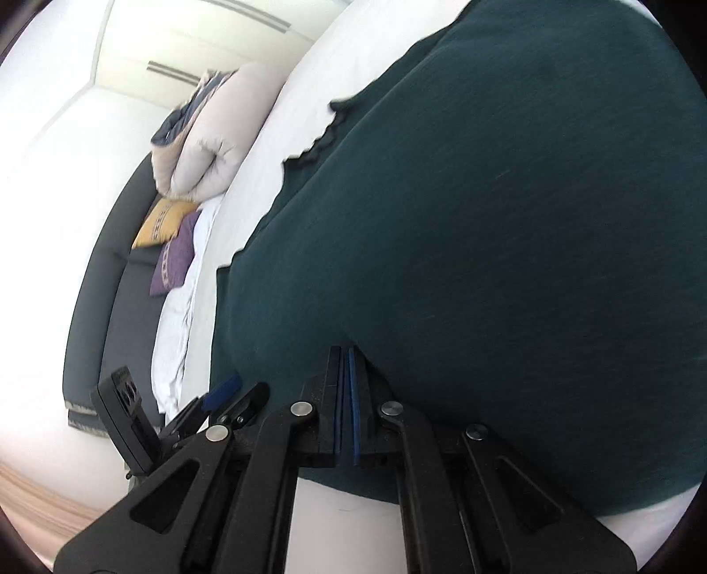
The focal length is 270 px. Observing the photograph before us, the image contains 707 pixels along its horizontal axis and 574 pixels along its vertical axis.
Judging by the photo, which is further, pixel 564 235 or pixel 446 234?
pixel 446 234

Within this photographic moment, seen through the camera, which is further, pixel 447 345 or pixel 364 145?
pixel 364 145

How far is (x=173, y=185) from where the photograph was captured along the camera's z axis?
3.362ft

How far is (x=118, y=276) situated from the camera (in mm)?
1138

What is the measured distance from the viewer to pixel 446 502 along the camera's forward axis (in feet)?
0.14

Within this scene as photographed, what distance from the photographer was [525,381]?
7.2 cm

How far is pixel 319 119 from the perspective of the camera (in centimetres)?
27.5

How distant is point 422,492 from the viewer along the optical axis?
4.6 centimetres

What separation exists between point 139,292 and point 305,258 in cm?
147.3

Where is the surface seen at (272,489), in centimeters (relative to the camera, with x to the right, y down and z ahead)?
(-1.6, 4.4, 4.7)

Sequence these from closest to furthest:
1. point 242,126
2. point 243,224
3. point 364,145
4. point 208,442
point 208,442
point 364,145
point 243,224
point 242,126

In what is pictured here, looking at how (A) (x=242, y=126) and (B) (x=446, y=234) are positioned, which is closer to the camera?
(B) (x=446, y=234)

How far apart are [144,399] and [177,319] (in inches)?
24.62

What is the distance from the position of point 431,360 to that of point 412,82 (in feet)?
0.46

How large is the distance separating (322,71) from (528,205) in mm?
467

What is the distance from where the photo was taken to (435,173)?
0.341 ft

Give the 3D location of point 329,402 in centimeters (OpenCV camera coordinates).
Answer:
(-0.6, 3.7, 8.4)

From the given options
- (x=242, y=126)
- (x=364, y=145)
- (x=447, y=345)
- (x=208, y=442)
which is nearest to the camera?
(x=208, y=442)

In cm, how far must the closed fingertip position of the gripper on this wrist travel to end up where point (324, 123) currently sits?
25.1

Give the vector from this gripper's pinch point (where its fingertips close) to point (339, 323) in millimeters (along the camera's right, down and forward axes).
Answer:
(-4, -19, 6)

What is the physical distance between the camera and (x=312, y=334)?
14.9 cm

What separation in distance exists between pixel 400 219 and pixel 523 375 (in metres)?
0.08

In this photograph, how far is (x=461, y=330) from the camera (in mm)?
93

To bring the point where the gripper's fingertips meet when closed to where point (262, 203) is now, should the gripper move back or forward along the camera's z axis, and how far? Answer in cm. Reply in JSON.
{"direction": "forward", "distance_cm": 23.2}

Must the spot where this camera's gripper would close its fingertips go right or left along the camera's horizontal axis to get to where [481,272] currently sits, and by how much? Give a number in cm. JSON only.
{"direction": "right", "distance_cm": 4.7}

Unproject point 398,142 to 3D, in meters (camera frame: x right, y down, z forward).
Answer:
(0.026, -0.073, 0.121)

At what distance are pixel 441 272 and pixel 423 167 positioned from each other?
0.157 ft
